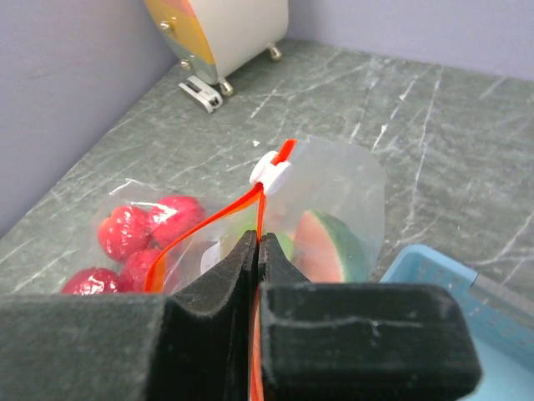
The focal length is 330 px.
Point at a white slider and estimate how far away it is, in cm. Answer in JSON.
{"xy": [269, 175], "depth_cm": 12.3}
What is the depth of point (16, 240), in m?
0.569
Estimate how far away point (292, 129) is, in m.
0.552
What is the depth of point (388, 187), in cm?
45.2
